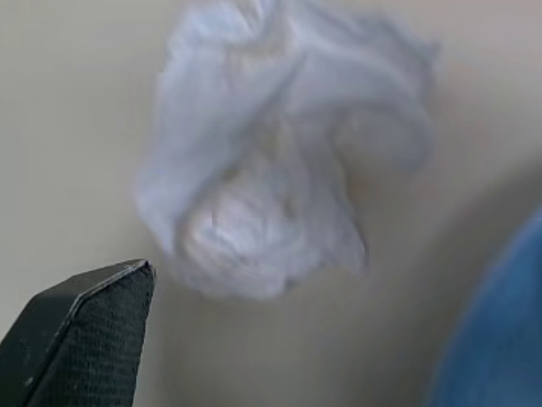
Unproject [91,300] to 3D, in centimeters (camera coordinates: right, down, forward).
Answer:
(-2.3, 1.2, 7.7)

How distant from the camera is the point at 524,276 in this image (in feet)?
0.375

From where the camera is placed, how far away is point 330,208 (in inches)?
4.95

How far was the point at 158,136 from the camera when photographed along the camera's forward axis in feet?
0.398

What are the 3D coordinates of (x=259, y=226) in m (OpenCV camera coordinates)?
(-0.002, 0.005, 0.123)

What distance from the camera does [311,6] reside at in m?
0.122

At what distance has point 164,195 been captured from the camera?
0.393ft

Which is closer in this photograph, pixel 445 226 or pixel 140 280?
pixel 140 280

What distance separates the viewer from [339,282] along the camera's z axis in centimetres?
12.8

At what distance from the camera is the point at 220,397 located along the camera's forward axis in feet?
0.382

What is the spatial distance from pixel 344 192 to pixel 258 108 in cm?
2.7

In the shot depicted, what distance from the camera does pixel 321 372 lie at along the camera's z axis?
119 mm

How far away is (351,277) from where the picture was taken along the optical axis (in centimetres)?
12.8

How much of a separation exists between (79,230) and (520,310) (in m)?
0.092

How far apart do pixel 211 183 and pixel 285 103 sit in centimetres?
2.2

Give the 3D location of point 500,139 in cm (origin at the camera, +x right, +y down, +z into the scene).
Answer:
(5.6, -1.6, 14.4)

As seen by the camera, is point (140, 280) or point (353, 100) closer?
point (140, 280)

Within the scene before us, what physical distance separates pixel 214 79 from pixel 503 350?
7.7cm

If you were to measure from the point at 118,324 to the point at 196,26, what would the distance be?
64 millimetres

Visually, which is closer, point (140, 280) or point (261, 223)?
point (140, 280)

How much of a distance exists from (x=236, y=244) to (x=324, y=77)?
38 millimetres
